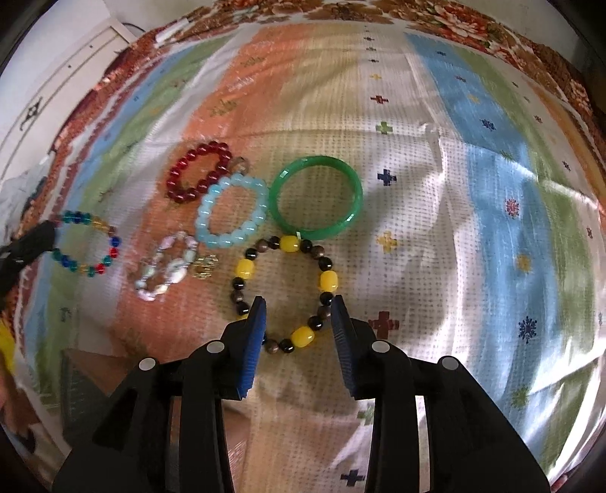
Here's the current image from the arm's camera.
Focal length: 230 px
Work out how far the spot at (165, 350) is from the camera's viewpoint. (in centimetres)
14.8
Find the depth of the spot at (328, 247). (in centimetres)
16.3
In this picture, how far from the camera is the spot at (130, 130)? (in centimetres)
26.7
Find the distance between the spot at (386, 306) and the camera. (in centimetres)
14.1
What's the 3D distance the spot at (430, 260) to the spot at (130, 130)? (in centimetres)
43.7
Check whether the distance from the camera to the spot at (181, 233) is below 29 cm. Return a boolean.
true
